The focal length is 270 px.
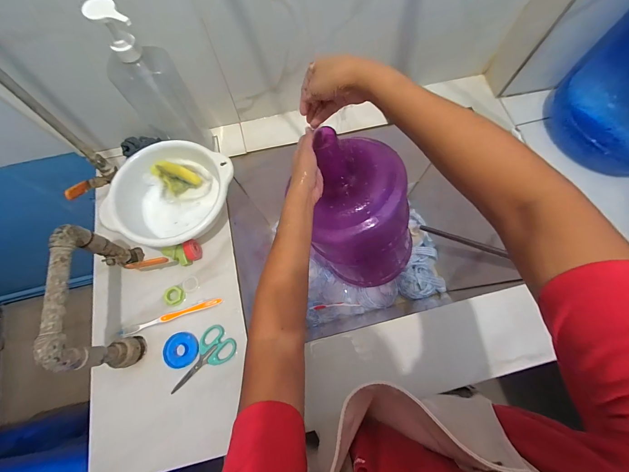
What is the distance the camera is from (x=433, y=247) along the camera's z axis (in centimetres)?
88.6

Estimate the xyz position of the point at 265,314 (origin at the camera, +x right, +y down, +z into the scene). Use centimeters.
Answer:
(-6.0, 9.6, 33.0)

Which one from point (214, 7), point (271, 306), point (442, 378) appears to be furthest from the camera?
point (442, 378)

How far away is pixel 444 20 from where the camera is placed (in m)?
0.501

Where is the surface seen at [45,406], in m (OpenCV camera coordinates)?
(-1.296, 0.822, 1.300)

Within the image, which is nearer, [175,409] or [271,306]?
[271,306]

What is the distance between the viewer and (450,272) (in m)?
0.851

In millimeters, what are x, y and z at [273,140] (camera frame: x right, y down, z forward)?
(-92, -213, 606)

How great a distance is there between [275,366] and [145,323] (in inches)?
12.34

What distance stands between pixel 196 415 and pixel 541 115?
0.950m

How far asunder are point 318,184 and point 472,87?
48.2 centimetres

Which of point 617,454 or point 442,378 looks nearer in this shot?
point 617,454

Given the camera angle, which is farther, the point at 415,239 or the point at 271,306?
the point at 415,239

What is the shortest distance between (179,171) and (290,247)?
0.313 metres

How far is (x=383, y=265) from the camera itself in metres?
0.688

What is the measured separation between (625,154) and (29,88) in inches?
44.59

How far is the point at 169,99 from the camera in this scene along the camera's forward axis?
480 millimetres

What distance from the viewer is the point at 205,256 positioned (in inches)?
20.86

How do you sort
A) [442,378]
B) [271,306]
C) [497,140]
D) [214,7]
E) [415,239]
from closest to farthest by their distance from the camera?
1. [497,140]
2. [271,306]
3. [214,7]
4. [442,378]
5. [415,239]

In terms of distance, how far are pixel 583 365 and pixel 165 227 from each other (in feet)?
1.930

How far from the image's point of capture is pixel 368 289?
2.805 feet

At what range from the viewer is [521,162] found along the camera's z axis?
0.234 metres

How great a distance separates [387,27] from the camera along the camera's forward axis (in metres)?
0.489
